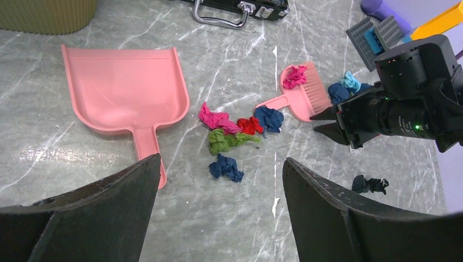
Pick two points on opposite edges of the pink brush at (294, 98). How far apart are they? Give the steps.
Actual size ≈ 9.7 cm
Edge pixels: (280, 79), (309, 118)
Size in the image = √((309 - 280)² + (118 - 79)²) = 49 px
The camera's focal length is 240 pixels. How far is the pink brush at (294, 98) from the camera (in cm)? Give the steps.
Distance from the camera = focal length × actual size / size in the image = 240 × 9.7 / 49 = 47.5 cm
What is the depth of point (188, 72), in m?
0.371
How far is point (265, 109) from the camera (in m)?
0.412
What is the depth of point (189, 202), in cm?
32.5
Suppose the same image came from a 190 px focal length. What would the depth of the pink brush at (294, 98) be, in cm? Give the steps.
Distance from the camera = focal length × actual size / size in the image = 190 × 9.7 / 49 = 37.6 cm
